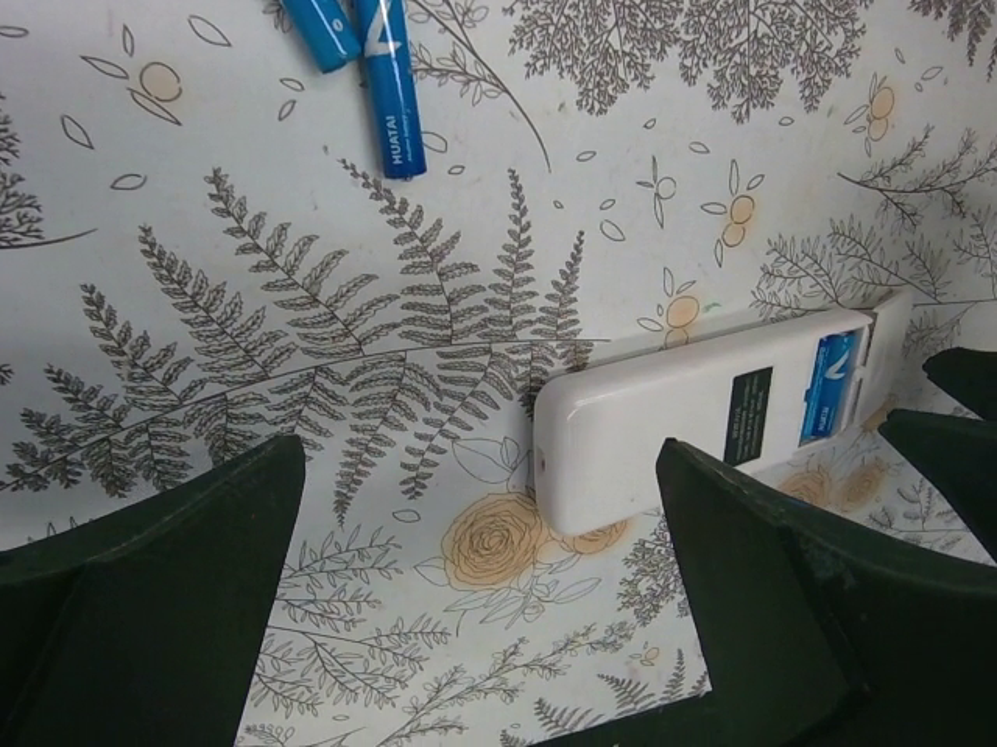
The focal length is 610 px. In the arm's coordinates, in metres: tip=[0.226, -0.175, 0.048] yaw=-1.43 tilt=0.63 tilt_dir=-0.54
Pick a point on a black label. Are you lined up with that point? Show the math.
Black label: at (750, 392)
Where the gripper would land, going straight down: (435, 401)
Error right in the picture: about 0.102 m
Error up in the picture: about -0.006 m
Picture right, in the arm's axes = (cos(yaw), sin(yaw)) = (cos(-1.43), sin(-1.43)) = (0.140, -0.990)
Picture up, in the arm's axes = (-sin(yaw), cos(yaw)) = (0.990, 0.140)
Move = error right * picture right + error up * picture up = 0.102 * (0.140, -0.990) + (-0.006) * (0.990, 0.140) = (0.008, -0.102) m
Target = tip + move = (0.226, -0.175) + (0.008, -0.102) = (0.234, -0.277) m
Distance to move = sqrt(0.008^2 + (-0.102)^2) = 0.102 m
Lined up (within 0.02 m)? 0.102 >= 0.02, so no
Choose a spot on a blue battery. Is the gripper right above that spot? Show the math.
Blue battery: at (385, 47)
Where the gripper would land, going straight down: (435, 401)
Error right in the picture: about -0.013 m
Error up in the picture: about 0.090 m
Picture right, in the arm's axes = (cos(yaw), sin(yaw)) = (cos(-1.43), sin(-1.43)) = (0.140, -0.990)
Picture up, in the arm's axes = (-sin(yaw), cos(yaw)) = (0.990, 0.140)
Move = error right * picture right + error up * picture up = -0.013 * (0.140, -0.990) + 0.090 * (0.990, 0.140) = (0.087, 0.025) m
Target = tip + move = (0.226, -0.175) + (0.087, 0.025) = (0.313, -0.150) m
Distance to move = sqrt(0.087^2 + 0.025^2) = 0.091 m
Lined up (within 0.02 m)? 0.091 >= 0.02, so no
